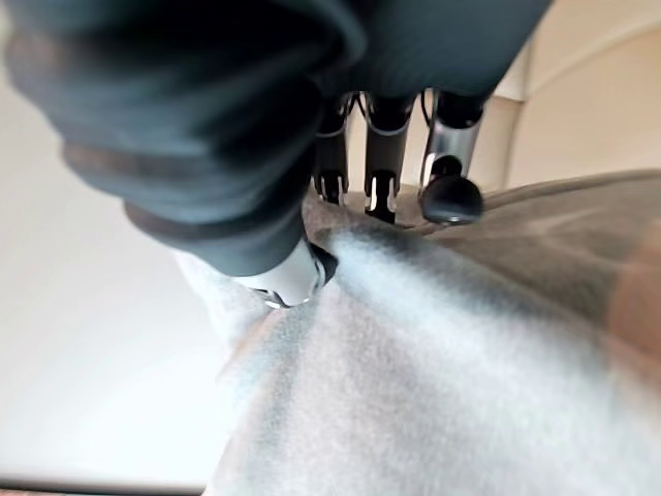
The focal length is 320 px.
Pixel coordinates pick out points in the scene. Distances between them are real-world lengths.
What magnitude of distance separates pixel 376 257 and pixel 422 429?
2.38 inches

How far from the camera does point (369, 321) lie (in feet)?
0.399

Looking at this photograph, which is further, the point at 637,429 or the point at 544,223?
the point at 544,223

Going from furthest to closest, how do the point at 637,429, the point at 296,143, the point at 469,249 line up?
1. the point at 469,249
2. the point at 637,429
3. the point at 296,143

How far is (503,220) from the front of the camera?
0.454 ft

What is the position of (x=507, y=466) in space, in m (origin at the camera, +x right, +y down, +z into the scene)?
(0.060, 0.063, 0.102)

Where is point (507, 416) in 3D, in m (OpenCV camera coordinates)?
(0.061, 0.049, 0.104)

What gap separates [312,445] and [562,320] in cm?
9.3

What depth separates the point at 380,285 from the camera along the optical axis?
116 mm

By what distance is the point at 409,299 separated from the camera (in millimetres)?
113

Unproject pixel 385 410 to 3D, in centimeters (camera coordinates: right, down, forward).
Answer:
(2.5, 5.2, 11.6)

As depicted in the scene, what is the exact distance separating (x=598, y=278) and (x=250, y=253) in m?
0.108

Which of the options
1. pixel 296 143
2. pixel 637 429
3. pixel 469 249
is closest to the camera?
pixel 296 143

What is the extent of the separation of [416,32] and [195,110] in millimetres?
41

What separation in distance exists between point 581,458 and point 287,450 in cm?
9.4

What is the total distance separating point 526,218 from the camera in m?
0.135

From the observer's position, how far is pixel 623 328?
0.093m

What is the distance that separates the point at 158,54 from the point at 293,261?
0.200ft

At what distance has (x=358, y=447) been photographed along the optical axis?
11.5 cm

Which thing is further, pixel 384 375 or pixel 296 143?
pixel 384 375

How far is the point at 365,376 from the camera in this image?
12.0 cm

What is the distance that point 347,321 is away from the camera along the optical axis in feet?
0.406

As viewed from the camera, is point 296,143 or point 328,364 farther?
point 328,364
